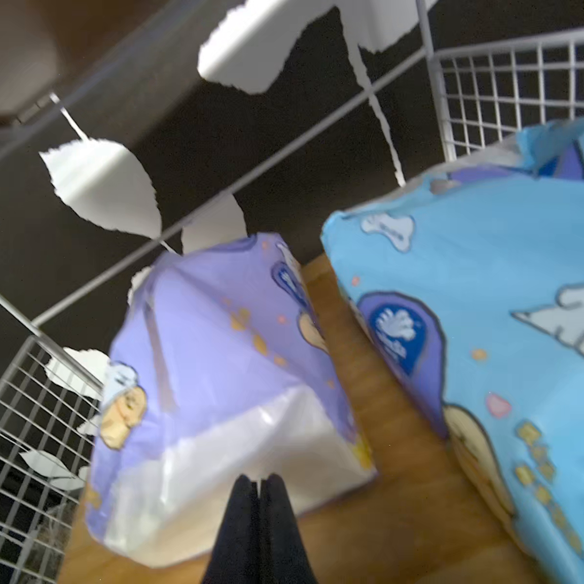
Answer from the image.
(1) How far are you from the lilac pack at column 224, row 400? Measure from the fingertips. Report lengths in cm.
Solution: 2.5 centimetres
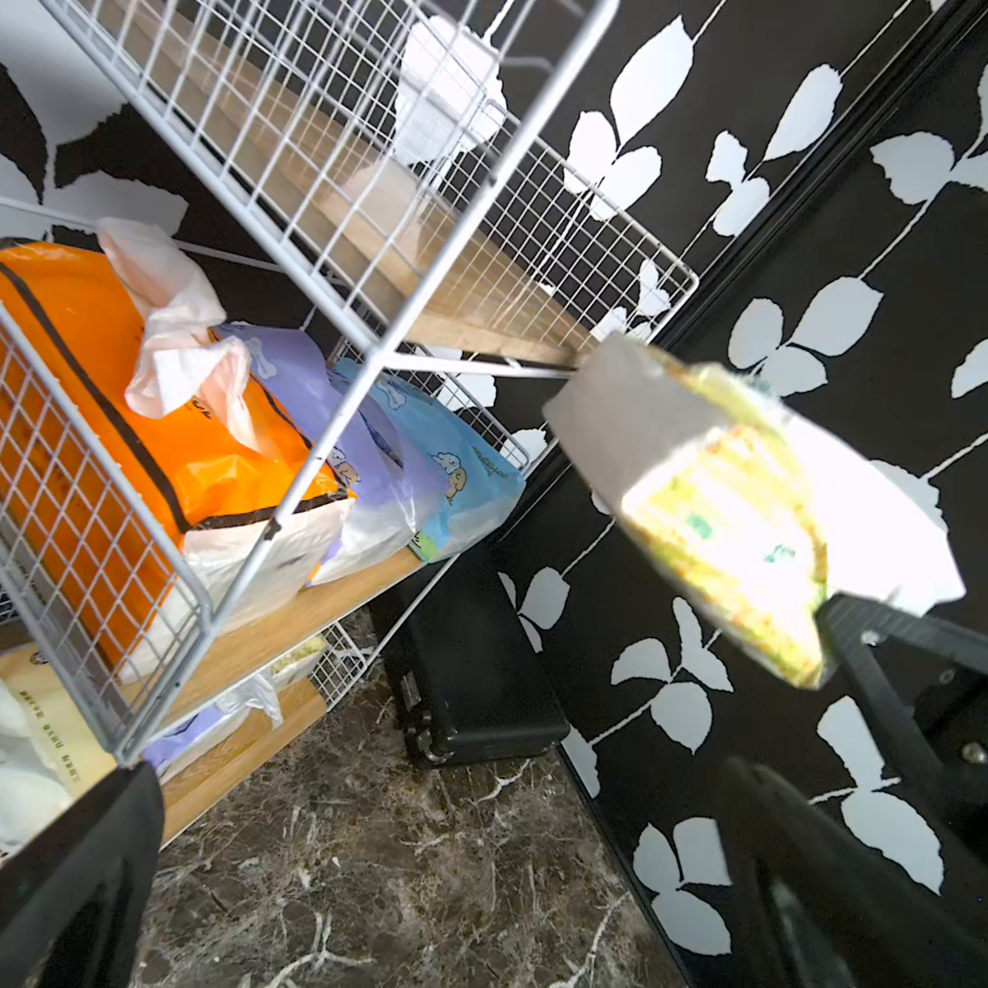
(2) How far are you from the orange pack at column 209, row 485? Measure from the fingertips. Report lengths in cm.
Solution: 13.3 centimetres
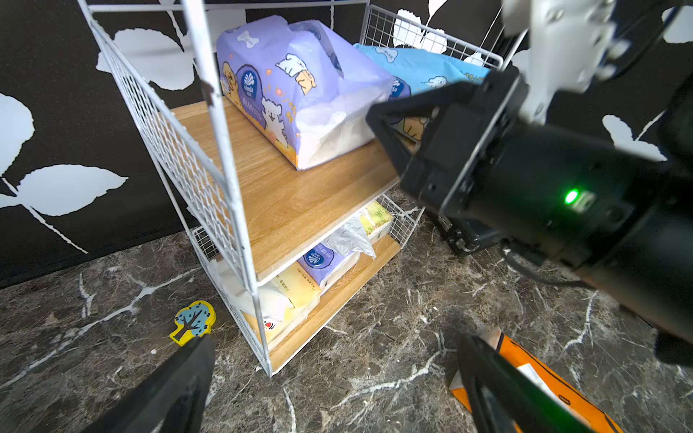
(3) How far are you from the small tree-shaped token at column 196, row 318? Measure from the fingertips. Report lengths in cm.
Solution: 32.2 centimetres
